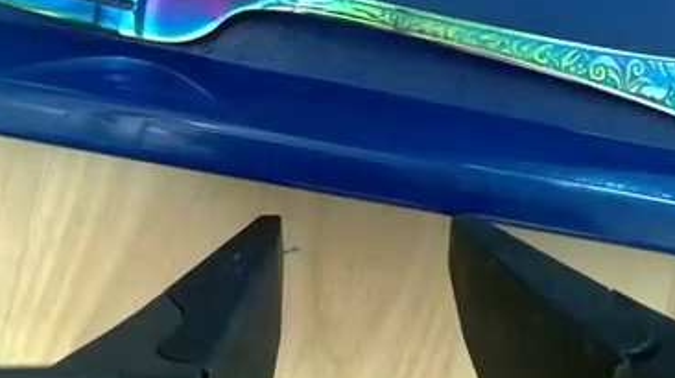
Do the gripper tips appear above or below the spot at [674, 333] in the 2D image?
Above.
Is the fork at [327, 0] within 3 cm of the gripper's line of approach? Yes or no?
no
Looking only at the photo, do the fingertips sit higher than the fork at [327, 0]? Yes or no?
No.
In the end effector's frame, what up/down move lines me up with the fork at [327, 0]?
Up: 4.2 cm.
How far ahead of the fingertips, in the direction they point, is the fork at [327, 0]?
Approx. 2.2 cm.
